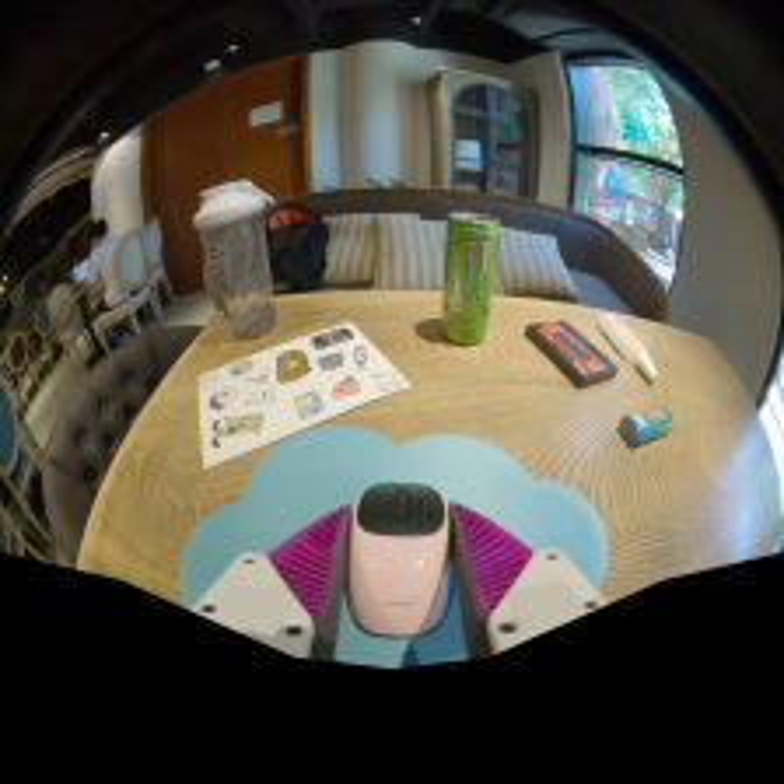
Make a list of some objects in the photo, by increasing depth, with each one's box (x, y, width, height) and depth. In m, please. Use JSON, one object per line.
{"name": "blue cloud-shaped mat", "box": [178, 427, 431, 241], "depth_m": 0.233}
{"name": "clear plastic shaker bottle", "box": [192, 182, 84, 158], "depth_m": 0.271}
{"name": "white sticker sheet", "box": [200, 322, 210, 147], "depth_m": 0.294}
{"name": "green beverage can", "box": [441, 214, 59, 129], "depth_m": 0.295}
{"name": "black and red box", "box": [525, 322, 91, 66], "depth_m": 0.312}
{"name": "white tube", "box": [598, 312, 60, 70], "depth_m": 0.371}
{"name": "striped cushion", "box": [500, 228, 81, 73], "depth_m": 0.982}
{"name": "striped cushion", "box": [374, 214, 74, 76], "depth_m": 1.010}
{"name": "black backpack", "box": [266, 203, 63, 87], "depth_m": 1.106}
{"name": "striped cushion", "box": [322, 214, 56, 73], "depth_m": 1.133}

